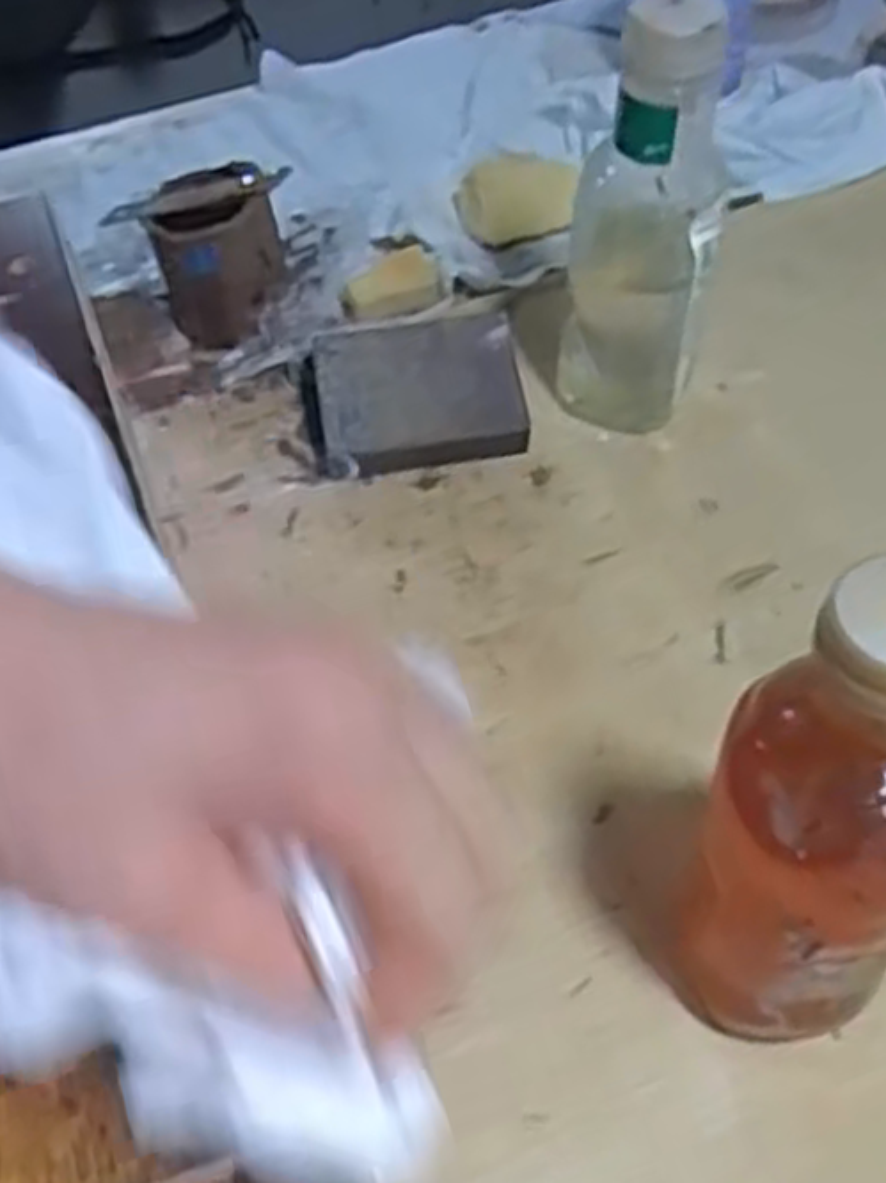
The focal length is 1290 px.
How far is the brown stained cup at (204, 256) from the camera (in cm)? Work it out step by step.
Edges: (216, 168), (215, 350)
True size ≈ 9.8 cm
Size in pixels = sqrt((216 - 215)^2 + (350 - 168)^2) = 182 px
Distance = focal length * true size / size in pixels = 1290 * 9.8 / 182 = 69.5 cm
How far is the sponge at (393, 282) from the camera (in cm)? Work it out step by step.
Edges: (341, 299), (442, 270)
True size ≈ 5.7 cm
Size in pixels = sqrt((442 - 341)^2 + (299 - 270)^2) = 105 px
Distance = focal length * true size / size in pixels = 1290 * 5.7 / 105 = 70.0 cm
